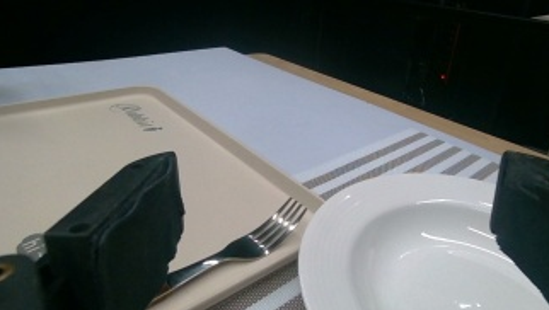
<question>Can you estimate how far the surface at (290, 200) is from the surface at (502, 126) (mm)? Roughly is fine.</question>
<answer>1687</answer>
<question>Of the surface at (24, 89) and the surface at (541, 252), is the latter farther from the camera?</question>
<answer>no</answer>
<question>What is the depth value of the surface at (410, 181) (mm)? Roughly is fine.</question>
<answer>282</answer>
